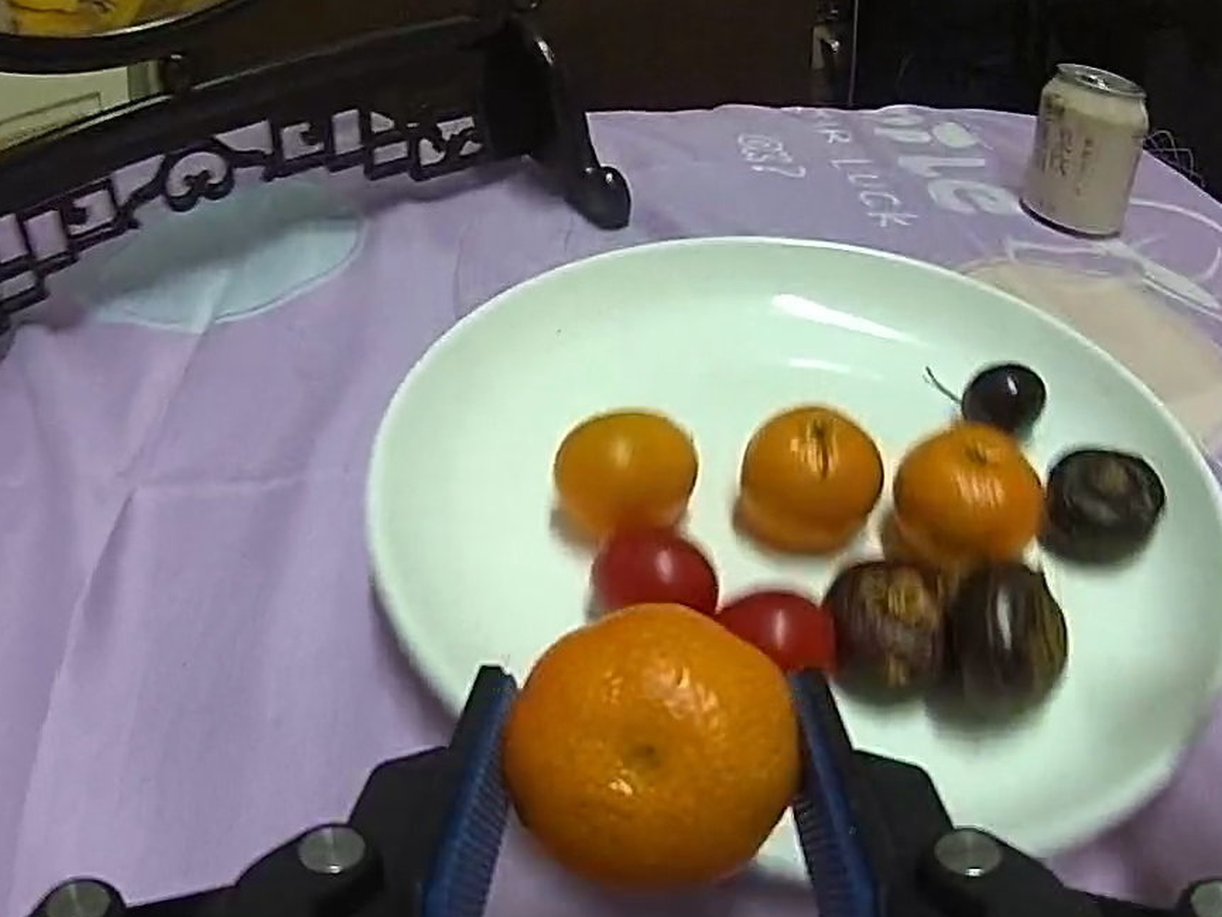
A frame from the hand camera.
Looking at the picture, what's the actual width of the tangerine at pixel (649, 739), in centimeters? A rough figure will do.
4 cm
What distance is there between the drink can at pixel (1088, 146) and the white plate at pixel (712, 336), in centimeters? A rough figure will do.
27 cm
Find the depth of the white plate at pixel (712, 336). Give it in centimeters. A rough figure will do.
32 cm
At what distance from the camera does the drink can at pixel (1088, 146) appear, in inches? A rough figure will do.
16 in
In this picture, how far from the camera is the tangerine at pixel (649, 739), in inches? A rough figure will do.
4 in
